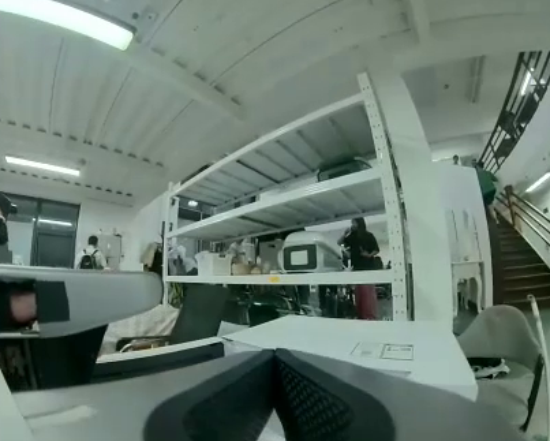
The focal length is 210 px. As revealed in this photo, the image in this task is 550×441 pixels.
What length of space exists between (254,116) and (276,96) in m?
0.353

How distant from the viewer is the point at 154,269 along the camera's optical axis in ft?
13.680

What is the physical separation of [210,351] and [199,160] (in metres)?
3.137

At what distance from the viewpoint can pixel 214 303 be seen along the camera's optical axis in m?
0.944

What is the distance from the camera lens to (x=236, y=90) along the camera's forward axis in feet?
6.581

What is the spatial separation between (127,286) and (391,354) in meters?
0.329

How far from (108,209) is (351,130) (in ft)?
17.100

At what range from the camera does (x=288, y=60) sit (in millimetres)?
1681

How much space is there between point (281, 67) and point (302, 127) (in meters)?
1.114

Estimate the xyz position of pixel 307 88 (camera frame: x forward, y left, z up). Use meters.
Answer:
(1.906, -0.316, 1.336)

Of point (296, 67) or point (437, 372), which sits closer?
point (437, 372)

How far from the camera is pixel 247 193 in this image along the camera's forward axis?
2.098m

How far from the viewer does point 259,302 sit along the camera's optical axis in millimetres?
1304

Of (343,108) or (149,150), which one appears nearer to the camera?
(343,108)

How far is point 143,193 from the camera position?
4.240 meters

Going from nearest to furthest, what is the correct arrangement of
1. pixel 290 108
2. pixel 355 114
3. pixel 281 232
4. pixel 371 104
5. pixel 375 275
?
1. pixel 375 275
2. pixel 371 104
3. pixel 355 114
4. pixel 281 232
5. pixel 290 108

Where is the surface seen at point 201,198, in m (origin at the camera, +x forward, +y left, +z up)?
(2.160, 0.790, 0.244)

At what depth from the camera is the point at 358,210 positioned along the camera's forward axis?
52.12 inches

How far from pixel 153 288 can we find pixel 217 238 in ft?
6.831

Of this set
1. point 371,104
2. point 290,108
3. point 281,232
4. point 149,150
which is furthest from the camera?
point 149,150

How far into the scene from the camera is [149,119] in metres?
2.259

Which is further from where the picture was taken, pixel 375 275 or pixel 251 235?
pixel 251 235

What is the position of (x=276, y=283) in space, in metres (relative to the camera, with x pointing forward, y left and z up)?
(0.998, -0.006, -0.315)
